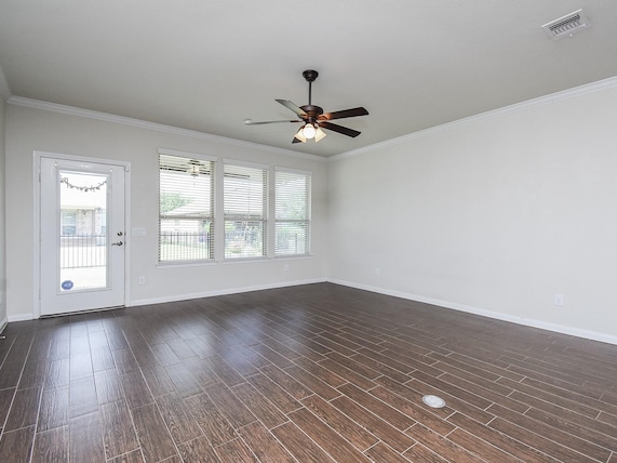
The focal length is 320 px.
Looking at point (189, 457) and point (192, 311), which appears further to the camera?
point (192, 311)

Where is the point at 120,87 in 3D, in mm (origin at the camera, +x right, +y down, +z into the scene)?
(-2129, -1641, 3762)

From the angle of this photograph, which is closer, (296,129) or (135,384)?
(135,384)

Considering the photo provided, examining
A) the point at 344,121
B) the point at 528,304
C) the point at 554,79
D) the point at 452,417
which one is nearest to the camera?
the point at 452,417

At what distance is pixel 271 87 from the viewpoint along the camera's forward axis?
12.0 ft

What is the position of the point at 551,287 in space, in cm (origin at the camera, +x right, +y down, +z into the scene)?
(294, 67, 380)

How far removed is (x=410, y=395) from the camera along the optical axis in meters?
2.34

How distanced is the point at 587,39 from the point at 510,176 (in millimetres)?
1821

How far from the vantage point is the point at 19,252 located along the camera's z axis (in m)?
4.23

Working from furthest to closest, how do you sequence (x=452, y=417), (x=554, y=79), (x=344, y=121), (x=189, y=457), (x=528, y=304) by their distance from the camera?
(x=344, y=121) → (x=528, y=304) → (x=554, y=79) → (x=452, y=417) → (x=189, y=457)

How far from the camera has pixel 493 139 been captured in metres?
4.36

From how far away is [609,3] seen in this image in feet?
7.29

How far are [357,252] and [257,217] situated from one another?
2.09m

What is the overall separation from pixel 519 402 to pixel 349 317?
2.33 meters

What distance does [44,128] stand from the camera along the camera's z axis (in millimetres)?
4359

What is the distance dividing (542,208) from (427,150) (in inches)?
75.5

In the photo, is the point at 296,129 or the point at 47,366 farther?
the point at 296,129

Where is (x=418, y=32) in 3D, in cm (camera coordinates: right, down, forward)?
(91, -162, 262)

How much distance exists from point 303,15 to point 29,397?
340 centimetres

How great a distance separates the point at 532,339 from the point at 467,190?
2.14m

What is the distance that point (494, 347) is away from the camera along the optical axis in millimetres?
3266

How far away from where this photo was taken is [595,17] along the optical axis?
2372 mm

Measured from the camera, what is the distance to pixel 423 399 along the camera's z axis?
2280 mm
